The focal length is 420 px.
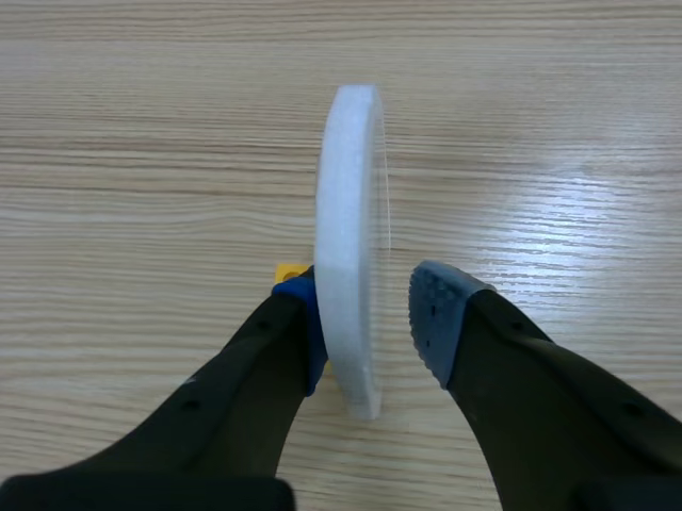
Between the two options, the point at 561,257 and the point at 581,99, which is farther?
the point at 581,99

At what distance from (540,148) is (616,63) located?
6.1 centimetres

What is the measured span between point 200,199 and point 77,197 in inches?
2.30

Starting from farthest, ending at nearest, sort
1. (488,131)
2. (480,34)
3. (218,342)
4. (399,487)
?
1. (480,34)
2. (488,131)
3. (218,342)
4. (399,487)

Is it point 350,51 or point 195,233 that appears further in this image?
point 350,51

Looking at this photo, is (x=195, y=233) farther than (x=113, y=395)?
Yes

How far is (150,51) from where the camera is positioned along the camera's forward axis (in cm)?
21.6

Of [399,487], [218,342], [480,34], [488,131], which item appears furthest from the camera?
[480,34]

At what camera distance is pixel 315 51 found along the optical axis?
0.680 ft

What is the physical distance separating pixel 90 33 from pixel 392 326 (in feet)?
0.741

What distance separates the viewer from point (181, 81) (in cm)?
20.7

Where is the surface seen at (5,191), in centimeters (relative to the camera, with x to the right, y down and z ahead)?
(-15.7, -3.4, 19.2)

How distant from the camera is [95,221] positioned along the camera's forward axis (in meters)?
0.182

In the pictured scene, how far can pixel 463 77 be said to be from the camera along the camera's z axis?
7.67 inches

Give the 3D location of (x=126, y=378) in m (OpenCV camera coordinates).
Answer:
(-0.082, 0.043, 0.156)

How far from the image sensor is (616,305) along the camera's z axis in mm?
152

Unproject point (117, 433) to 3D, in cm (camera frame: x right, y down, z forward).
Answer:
(-8.2, 6.1, 14.9)

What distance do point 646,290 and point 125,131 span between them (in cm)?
23.3

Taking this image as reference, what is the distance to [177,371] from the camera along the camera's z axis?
0.155 meters

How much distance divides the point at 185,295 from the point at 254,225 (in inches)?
1.55

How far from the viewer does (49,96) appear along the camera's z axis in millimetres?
210

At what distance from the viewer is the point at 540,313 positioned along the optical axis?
153mm

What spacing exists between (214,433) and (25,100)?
0.228m
